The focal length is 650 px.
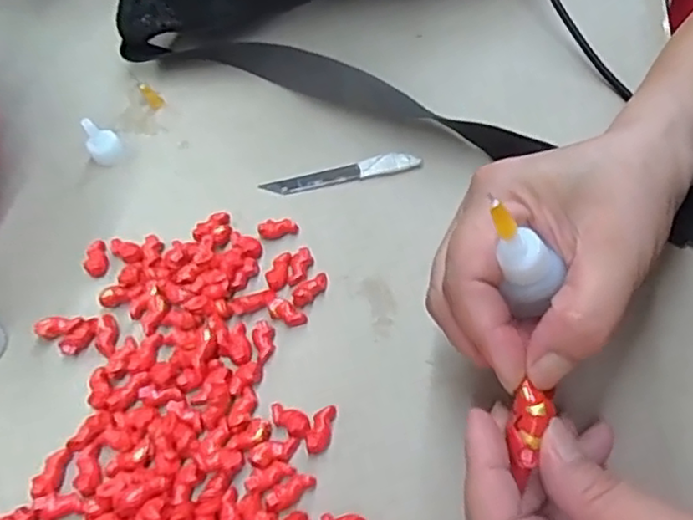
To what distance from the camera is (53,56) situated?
0.426 metres

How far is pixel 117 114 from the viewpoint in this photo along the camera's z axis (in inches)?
15.41

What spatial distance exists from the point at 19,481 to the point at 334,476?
0.402 feet

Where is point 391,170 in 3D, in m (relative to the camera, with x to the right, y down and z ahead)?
(0.024, -0.046, 0.334)

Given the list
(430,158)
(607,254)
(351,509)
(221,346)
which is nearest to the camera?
(607,254)

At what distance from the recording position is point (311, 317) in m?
0.304

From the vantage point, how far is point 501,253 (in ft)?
0.694

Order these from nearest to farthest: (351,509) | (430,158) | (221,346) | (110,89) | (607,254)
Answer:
(607,254) → (351,509) → (221,346) → (430,158) → (110,89)

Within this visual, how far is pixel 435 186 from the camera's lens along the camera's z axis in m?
0.326

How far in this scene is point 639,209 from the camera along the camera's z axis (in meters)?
0.212

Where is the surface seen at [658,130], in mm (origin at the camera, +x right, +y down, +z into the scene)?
(122, -50, 234)

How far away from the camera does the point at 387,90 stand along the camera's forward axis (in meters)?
0.351

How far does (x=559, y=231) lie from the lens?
0.216 m

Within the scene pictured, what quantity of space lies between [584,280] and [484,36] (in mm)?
216

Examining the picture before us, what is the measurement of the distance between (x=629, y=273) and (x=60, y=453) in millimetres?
229

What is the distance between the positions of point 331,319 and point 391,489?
7.7 centimetres

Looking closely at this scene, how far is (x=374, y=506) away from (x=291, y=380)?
6.2 cm

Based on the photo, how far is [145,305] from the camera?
32.0cm

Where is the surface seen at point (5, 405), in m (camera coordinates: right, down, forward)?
(-0.138, 0.058, 0.315)

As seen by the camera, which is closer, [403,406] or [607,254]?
[607,254]

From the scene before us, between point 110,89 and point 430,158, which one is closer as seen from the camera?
point 430,158

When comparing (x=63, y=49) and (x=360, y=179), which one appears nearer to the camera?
(x=360, y=179)

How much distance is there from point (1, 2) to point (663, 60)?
0.442 meters
